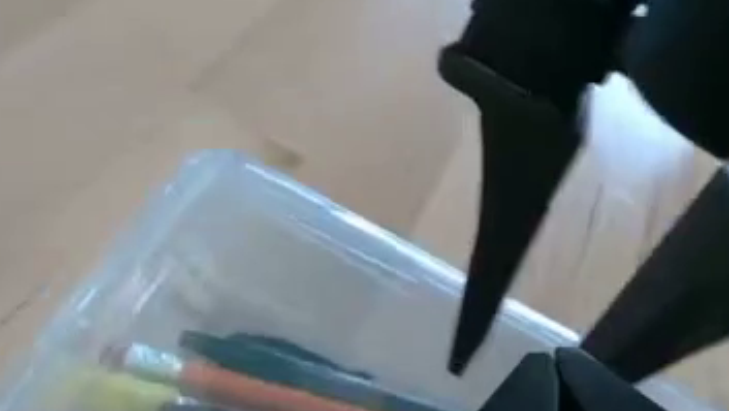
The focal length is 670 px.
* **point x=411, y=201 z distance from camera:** 26 centimetres
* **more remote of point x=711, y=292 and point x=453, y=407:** point x=453, y=407
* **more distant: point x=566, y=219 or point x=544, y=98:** point x=566, y=219
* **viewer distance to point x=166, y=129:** 25 centimetres
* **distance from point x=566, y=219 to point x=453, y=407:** 11 centimetres
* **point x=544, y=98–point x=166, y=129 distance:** 15 centimetres
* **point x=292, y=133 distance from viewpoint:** 26 centimetres
